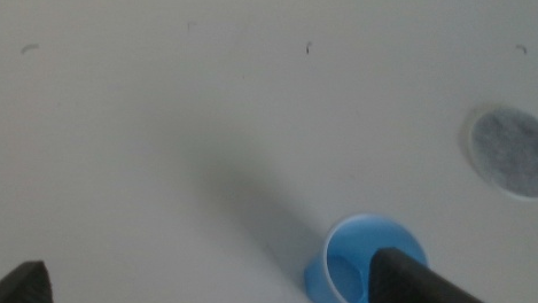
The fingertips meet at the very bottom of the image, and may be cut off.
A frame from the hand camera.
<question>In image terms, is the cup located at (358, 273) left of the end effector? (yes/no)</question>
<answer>No.</answer>
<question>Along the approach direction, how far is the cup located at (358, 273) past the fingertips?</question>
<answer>Estimated 0.237 m.</answer>
